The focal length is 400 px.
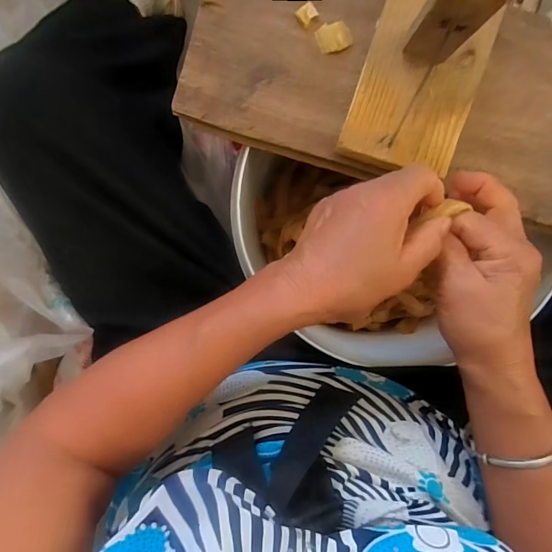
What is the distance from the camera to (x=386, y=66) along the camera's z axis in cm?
30.5

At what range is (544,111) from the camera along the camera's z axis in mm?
323

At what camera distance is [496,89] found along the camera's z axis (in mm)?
324

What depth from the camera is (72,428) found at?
0.231m

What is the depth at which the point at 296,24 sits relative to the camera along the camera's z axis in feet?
1.057

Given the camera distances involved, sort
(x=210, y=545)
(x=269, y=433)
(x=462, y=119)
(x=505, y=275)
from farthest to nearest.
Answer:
(x=462, y=119) > (x=269, y=433) > (x=505, y=275) > (x=210, y=545)

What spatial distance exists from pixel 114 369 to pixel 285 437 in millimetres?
120

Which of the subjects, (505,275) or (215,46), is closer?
(505,275)

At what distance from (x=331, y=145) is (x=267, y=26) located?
0.360 ft

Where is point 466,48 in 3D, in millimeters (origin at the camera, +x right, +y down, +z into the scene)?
(145, -173, 302)

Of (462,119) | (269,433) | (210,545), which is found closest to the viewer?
(210,545)

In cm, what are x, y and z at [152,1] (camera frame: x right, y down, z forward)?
(-17.1, -38.1, 54.9)

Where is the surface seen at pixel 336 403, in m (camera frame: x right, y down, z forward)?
(0.045, 0.094, 0.290)

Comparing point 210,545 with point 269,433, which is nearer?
point 210,545

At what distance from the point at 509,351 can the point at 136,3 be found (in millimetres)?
576

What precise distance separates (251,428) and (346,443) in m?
0.067

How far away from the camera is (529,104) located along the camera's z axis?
12.77 inches

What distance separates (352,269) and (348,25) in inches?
8.56

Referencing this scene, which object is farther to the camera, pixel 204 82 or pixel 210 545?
pixel 204 82

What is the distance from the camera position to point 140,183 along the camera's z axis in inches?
13.11

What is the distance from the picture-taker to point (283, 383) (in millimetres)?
316

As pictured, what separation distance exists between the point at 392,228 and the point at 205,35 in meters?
0.232

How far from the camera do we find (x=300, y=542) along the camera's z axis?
18.8cm
